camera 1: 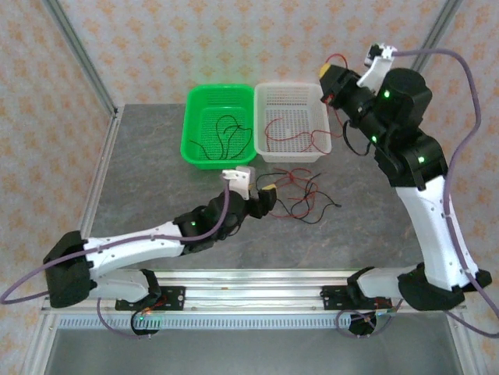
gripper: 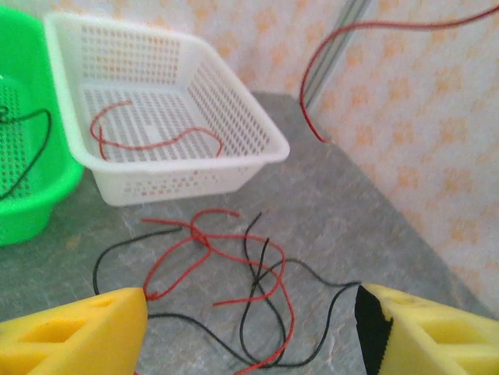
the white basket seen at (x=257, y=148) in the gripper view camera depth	450 mm
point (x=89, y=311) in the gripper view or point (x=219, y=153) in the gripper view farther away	point (x=219, y=153) in the gripper view
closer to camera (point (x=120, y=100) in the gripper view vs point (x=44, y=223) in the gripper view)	point (x=44, y=223) in the gripper view
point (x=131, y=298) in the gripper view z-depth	84 mm
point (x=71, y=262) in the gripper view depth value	313 mm
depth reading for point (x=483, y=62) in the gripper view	515 mm
